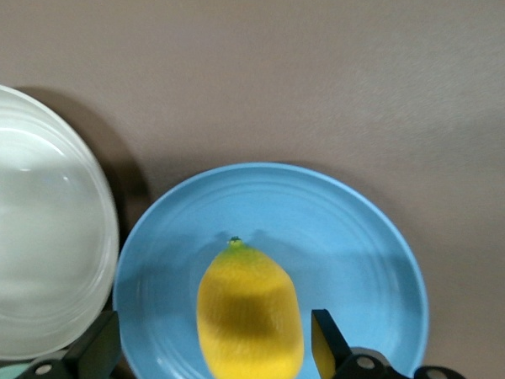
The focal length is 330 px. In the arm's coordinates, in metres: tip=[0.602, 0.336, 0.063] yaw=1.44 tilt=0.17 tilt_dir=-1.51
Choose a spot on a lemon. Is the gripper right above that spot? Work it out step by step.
Lemon: at (251, 321)
Where the gripper would land: (219, 307)
Error right in the picture ≈ 0.017 m
Error up in the picture ≈ -0.006 m
Picture right, in the arm's axes = (cos(yaw), sin(yaw)) = (cos(1.44), sin(1.44)) = (0.130, 0.991)
Picture up, in the arm's axes = (-sin(yaw), cos(yaw)) = (-0.991, 0.130)
Move = error right · picture right + error up · picture up = 0.017 · (0.130, 0.991) + (-0.006) · (-0.991, 0.130) = (0.008, 0.016) m
Goal = tip + move = (0.602, 0.336) + (0.008, 0.016) = (0.610, 0.352) m
Distance to move = √(0.008² + 0.016²) = 0.018 m
Lined up (within 0.02 m)? 0.018 < 0.02, so yes
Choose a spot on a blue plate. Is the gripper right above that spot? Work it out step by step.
Blue plate: at (370, 245)
Where the gripper would land: (219, 307)
Error right in the picture ≈ 0.086 m
Error up in the picture ≈ 0.021 m
Picture right, in the arm's axes = (cos(yaw), sin(yaw)) = (cos(1.44), sin(1.44)) = (0.130, 0.991)
Picture up, in the arm's axes = (-sin(yaw), cos(yaw)) = (-0.991, 0.130)
Move = error right · picture right + error up · picture up = 0.086 · (0.130, 0.991) + 0.021 · (-0.991, 0.130) = (-0.010, 0.088) m
Goal = tip + move = (0.602, 0.336) + (-0.010, 0.088) = (0.592, 0.424) m
Distance to move = √((-0.010)² + 0.088²) = 0.089 m
Lined up (within 0.02 m)? 0.089 ≥ 0.02, so no
